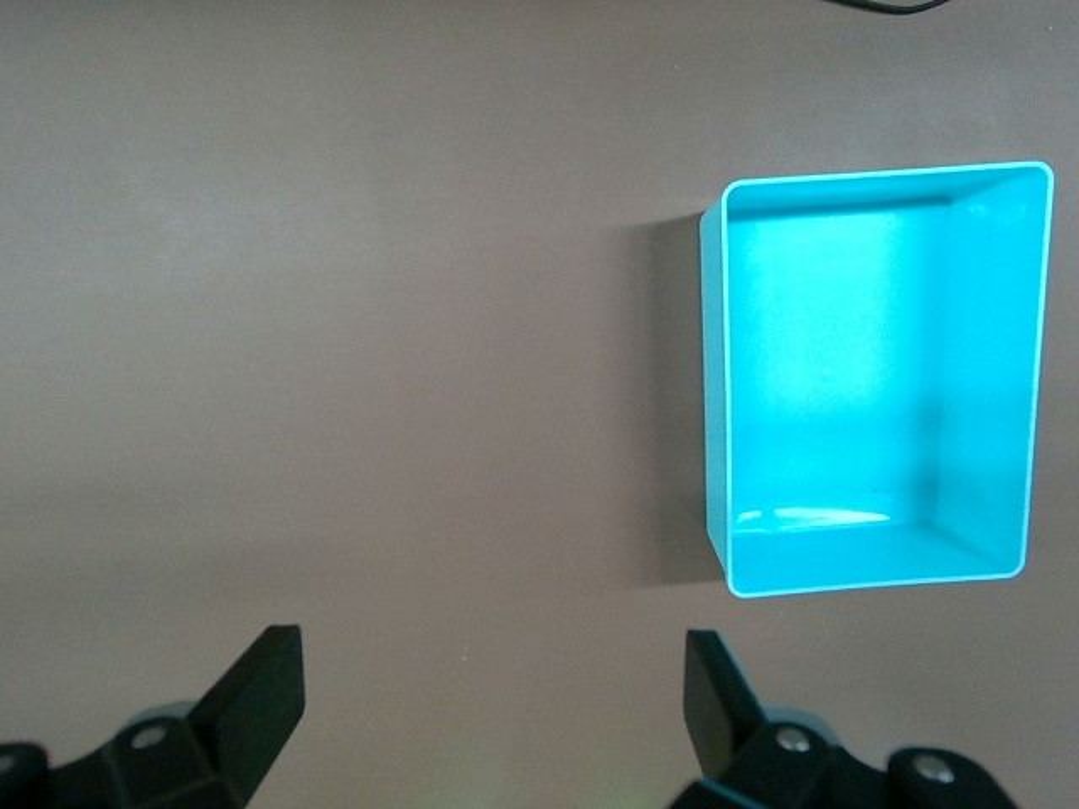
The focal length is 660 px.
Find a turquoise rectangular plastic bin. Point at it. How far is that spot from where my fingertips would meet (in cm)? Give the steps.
Where the fingertips would meet: at (500, 644), depth ≈ 16.4 cm
Turquoise rectangular plastic bin: at (874, 302), depth ≈ 58.3 cm
Forward = object depth - fingertip depth = 58.3 - 16.4 = 41.9 cm
Right of the fingertips ≈ 30.8 cm
Down from the fingertips ≈ -15.4 cm
Distance = sqrt(forward^2 + right^2 + down^2) = sqrt(41.9^2 + 30.8^2 + (-15.4)^2) = 54.2 cm
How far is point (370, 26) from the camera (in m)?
0.537
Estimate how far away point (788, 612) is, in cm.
63.6
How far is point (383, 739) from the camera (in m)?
0.654
